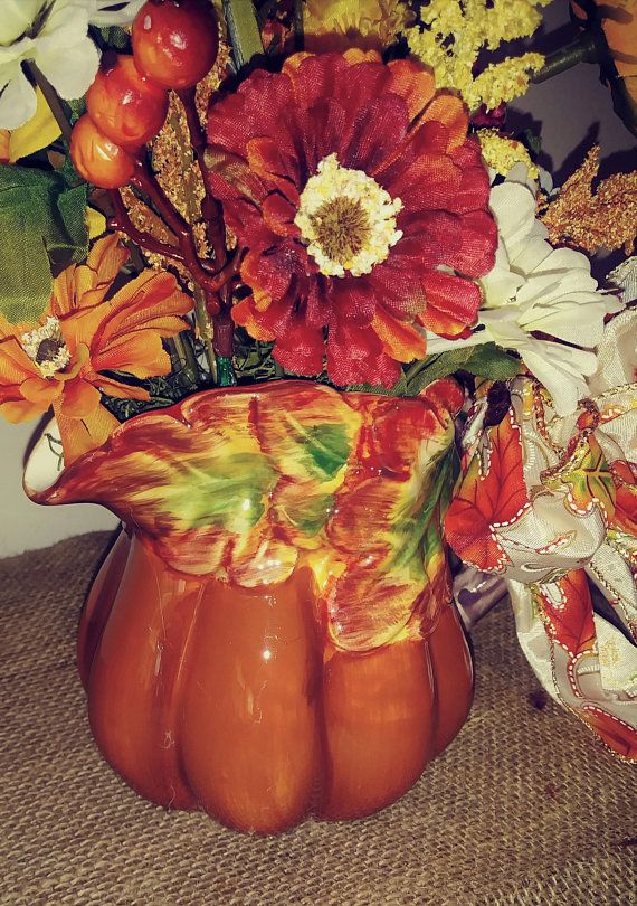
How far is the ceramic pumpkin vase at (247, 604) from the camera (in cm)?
39.6
